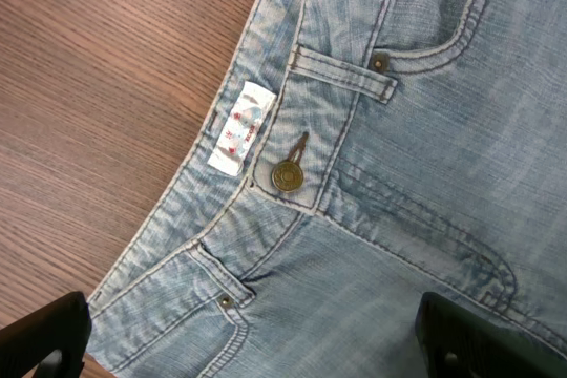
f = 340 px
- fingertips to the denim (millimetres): 157
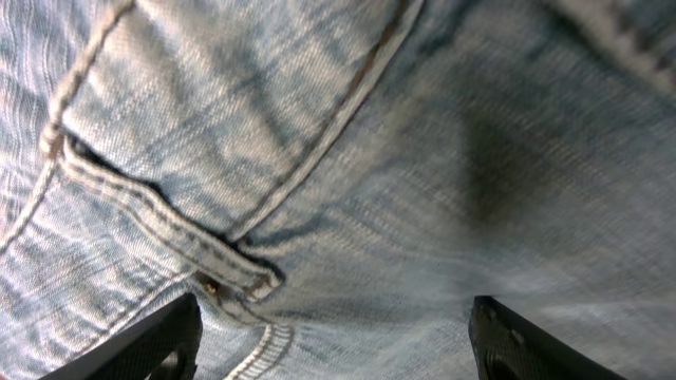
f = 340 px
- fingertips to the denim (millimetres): 46
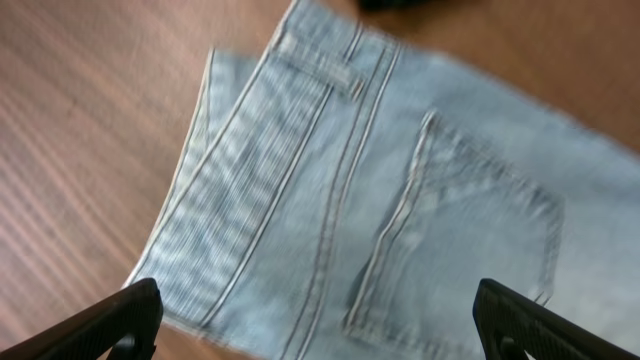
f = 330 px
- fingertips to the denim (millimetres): 128
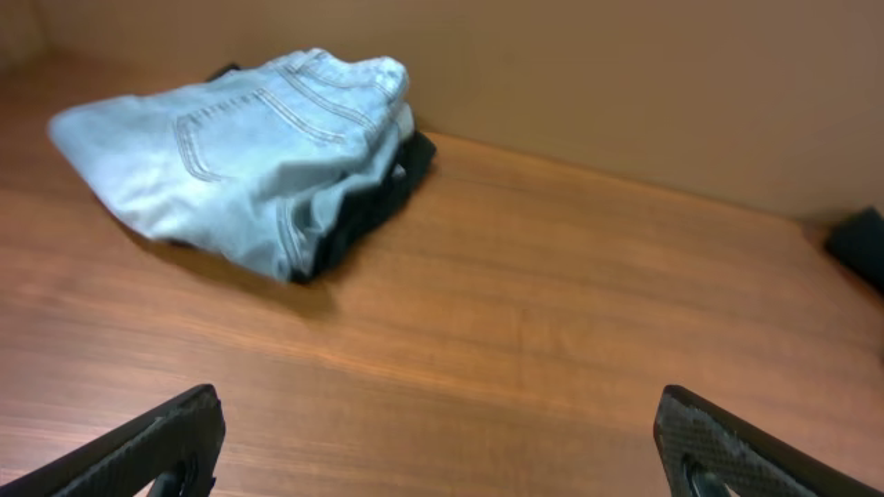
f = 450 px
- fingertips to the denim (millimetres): 392
